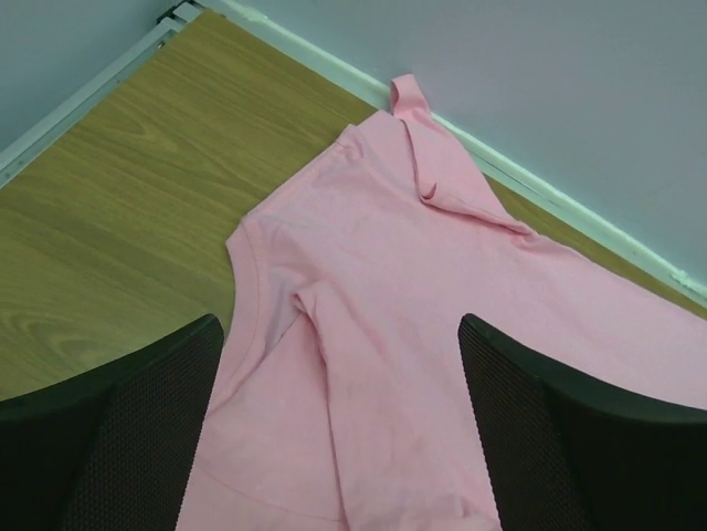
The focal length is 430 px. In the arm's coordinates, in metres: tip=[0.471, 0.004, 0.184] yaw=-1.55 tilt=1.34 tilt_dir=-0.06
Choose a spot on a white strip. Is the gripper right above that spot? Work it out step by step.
White strip: at (55, 124)
Spot straight below the gripper: (271, 398)
Gap right in the image ≈ -0.183 m
Gap up in the image ≈ 0.200 m
Image right, in the arm's axes = (cos(yaw), sin(yaw)) = (cos(-1.55), sin(-1.55)) = (0.021, -1.000)
Image up, in the arm's axes = (-sin(yaw), cos(yaw)) = (1.000, 0.021)
Move = gap right · image right + gap up · image up = -0.183 · (0.021, -1.000) + 0.200 · (1.000, 0.021) = (0.196, 0.187) m
Goal = tip + move = (0.471, 0.004) + (0.196, 0.187) = (0.667, 0.191) m
Length of the move = √(0.196² + 0.187²) = 0.271 m
Lined up (within 0.02 m)? 0.271 ≥ 0.02, so no
